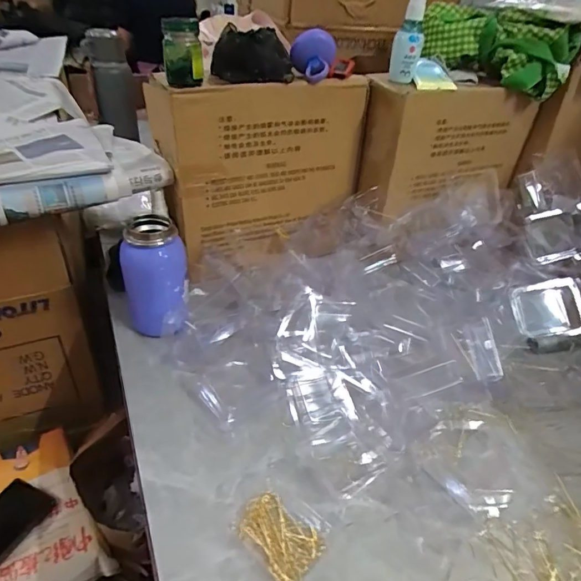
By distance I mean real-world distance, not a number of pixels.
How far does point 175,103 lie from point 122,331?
286 millimetres

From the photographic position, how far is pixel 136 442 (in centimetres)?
43.3

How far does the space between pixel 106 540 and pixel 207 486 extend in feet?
1.080

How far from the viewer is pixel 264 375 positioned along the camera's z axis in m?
0.503

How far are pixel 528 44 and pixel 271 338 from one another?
1.837ft

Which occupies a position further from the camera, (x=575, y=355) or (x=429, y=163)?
(x=429, y=163)

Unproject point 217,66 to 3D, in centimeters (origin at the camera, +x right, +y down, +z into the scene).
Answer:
(-9.3, -28.4, 54.9)

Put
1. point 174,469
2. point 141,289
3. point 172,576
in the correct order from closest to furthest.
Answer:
point 172,576, point 174,469, point 141,289

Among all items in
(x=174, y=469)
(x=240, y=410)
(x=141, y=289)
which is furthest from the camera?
(x=141, y=289)

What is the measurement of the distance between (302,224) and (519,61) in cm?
38.2

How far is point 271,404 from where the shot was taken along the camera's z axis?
476 millimetres

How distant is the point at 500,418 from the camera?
18.98 inches

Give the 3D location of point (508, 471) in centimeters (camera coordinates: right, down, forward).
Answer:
(21.4, 17.8, 42.5)

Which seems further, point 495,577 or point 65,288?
point 65,288

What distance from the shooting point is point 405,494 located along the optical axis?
404 mm

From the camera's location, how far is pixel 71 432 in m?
0.814

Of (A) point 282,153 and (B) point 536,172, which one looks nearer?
(A) point 282,153

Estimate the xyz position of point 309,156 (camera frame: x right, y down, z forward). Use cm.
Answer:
(2.7, -19.4, 62.9)

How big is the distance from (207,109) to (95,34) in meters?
0.502

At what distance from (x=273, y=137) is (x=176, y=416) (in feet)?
1.236

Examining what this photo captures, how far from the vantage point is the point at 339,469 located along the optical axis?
418 mm

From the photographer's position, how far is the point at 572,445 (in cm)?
46.4

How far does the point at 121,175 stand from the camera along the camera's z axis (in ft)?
1.768
